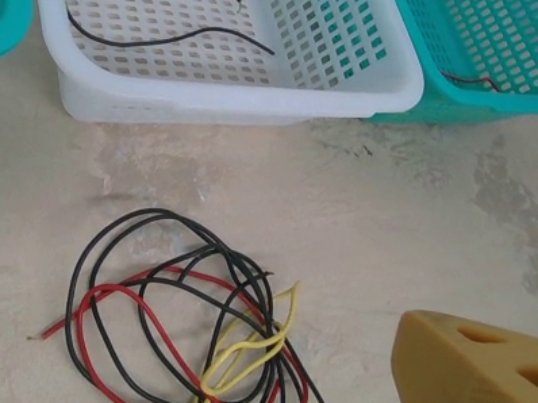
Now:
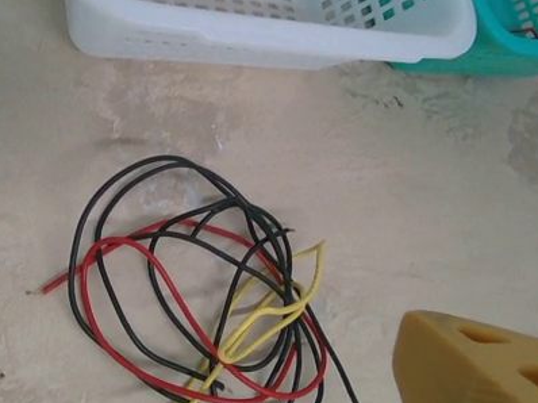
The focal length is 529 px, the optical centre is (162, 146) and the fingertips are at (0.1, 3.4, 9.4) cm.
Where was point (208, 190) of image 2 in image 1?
[191, 239]
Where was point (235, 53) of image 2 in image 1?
[210, 116]
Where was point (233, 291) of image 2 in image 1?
[218, 332]
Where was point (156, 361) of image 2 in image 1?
[148, 400]
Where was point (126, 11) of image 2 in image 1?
[110, 86]
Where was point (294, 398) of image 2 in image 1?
out of view
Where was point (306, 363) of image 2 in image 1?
[289, 397]
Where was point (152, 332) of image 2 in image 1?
[143, 372]
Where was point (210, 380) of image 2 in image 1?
out of view
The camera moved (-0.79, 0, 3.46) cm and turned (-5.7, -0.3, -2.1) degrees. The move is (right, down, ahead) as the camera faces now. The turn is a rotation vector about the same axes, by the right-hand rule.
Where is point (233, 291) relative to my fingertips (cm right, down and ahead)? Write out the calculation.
Same point in image 1: (218, 332)
Lens distortion: small
Corrected for the turn = (218, 332) rotated by (5.7, 0.3, 2.1) degrees = (213, 277)
Disparity in x = 213 - 233 = -20 px
Pixels from centre = 213 - 162 = 51 px
Depth = (focal length · move right - pixels from centre · move ahead) / disparity = (529 · (-0.79) - 51 · 3.46) / (-20) = (-417.91 - 176.46) / (-20) = -594.37 / (-20) = 29.7 cm
Right of the camera = (x - centre x) · depth / focal length = (233 - 162) · 29.7 / 529 = 4.0 cm
Down from the camera = (y - centre y) · depth / focal length = (291 - 146) · 29.7 / 529 = 8.1 cm
From the fingertips = (right, down, depth) - fingertips = (4.0, 8.1, 29.7) - (0.1, 3.4, 9.4) = (3.9, 4.7, 20.3) cm
Between the fingers? no
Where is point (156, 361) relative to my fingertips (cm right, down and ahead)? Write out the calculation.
Same point in image 1: (148, 400)
Lens distortion: small
Corrected for the turn = (148, 400) rotated by (5.7, 0.3, 2.1) degrees = (143, 337)
Disparity in y = 337 - 361 = -24 px
Pixels from centre = 337 - 146 = 191 px
Depth = (focal length · move down - pixels from centre · move ahead) / disparity = (529 · 0 - 191 · 3.46) / (-24) = (0 - 660.86) / (-24) = -660.86 / (-24) = 27.5 cm
Right of the camera = (x - centre x) · depth / focal length = (156 - 162) · 27.5 / 529 = -0.3 cm
Down from the camera = (y - centre y) · depth / focal length = (361 - 146) · 27.5 / 529 = 11.2 cm
From the fingertips = (right, down, depth) - fingertips = (-0.3, 11.2, 27.5) - (0.1, 3.4, 9.4) = (-0.4, 7.8, 18.1) cm
Between the fingers? no
